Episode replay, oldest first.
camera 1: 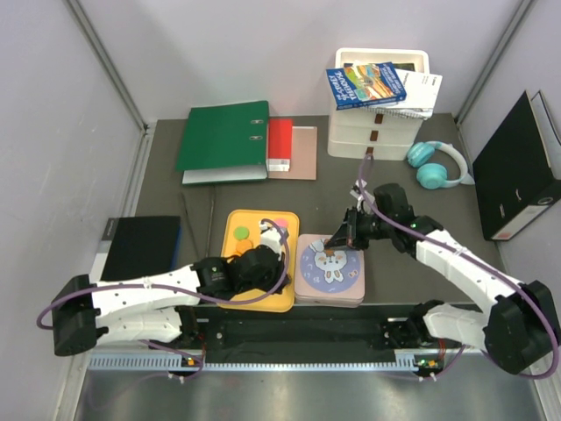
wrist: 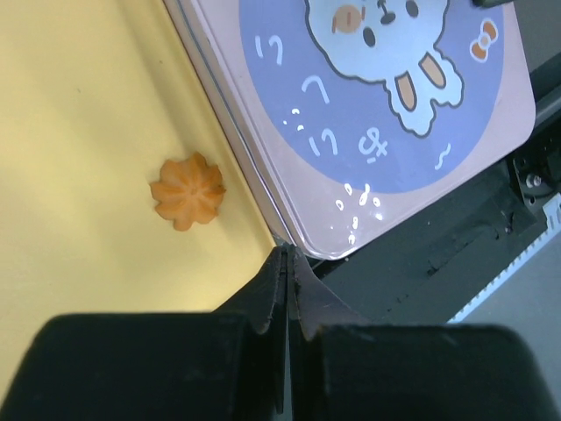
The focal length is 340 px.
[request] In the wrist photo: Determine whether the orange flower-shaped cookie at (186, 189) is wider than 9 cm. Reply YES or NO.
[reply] NO.
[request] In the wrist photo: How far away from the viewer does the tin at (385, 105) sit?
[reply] Roughly 18.0 cm.
